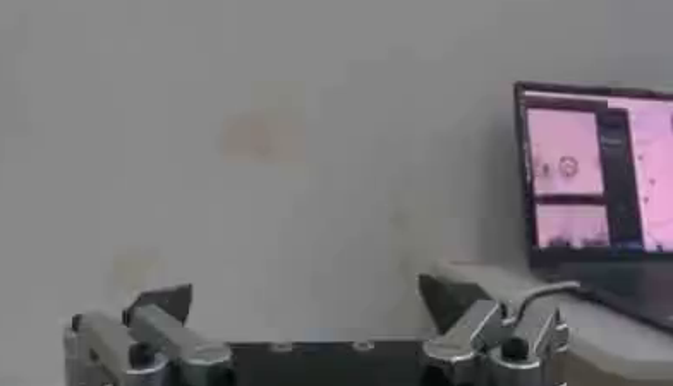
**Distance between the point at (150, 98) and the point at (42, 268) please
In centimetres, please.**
25.2 cm

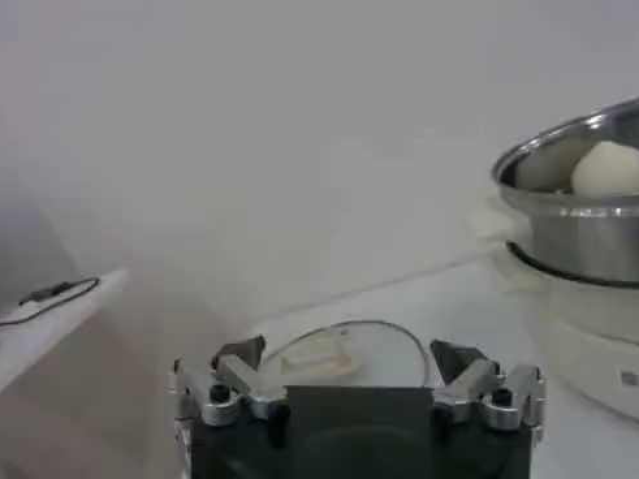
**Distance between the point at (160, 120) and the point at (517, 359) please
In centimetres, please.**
65.6 cm

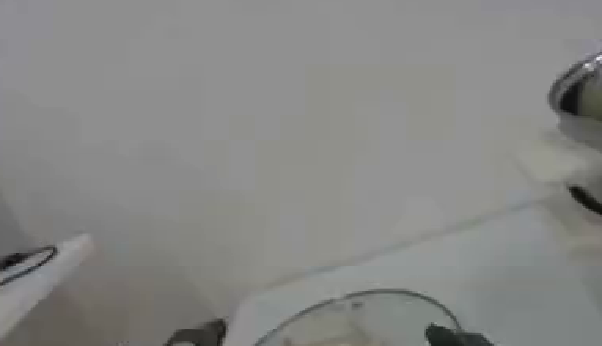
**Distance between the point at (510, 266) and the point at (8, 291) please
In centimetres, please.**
59.2 cm

